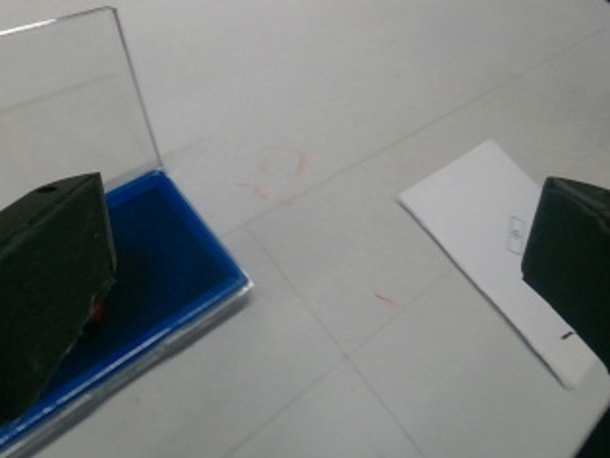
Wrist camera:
### ok so the white paper sheet at (499, 248) and the shallow blue box at (170, 257), which one is further away from the camera in this shot
The white paper sheet is more distant.

### 20 cm — is the surface at (427, 219) closer than that to the camera?
no

### Ranking the surface at (87, 72) and the surface at (194, 302) by distance from the camera, which comes out farther?
My answer is the surface at (87, 72).

### what depth is the surface at (292, 391) at
Approximately 20.2 cm.

### what is distance of the surface at (118, 132) to the camera
25.6 cm from the camera.

